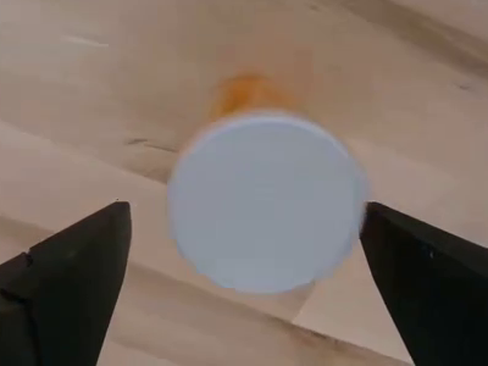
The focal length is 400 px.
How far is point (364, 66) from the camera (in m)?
0.142
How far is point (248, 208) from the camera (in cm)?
8.6
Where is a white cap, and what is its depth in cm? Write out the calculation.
Location: (266, 201)
Edge pixels: (186, 146), (352, 243)
Size in pixels = √((352 − 186)² + (243 − 146)²) = 192 px
Actual size ≈ 4.4 cm
Distance from the camera = focal length × actual size / size in pixels = 400 × 4.4 / 192 = 9.2 cm
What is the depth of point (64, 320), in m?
0.068
